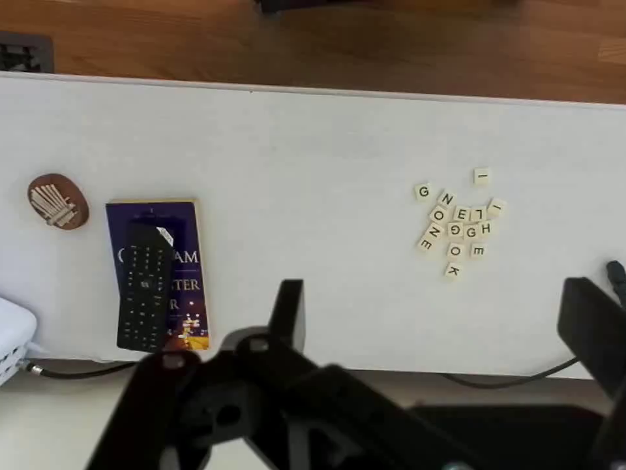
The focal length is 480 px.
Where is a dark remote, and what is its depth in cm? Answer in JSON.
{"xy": [144, 286], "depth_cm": 56.9}
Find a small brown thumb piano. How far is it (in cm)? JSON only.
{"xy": [59, 201], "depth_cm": 58.8}
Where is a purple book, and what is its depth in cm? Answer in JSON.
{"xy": [186, 235], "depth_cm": 57.1}
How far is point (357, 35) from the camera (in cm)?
113.6
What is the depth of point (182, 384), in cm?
10.0
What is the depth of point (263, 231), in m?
0.598
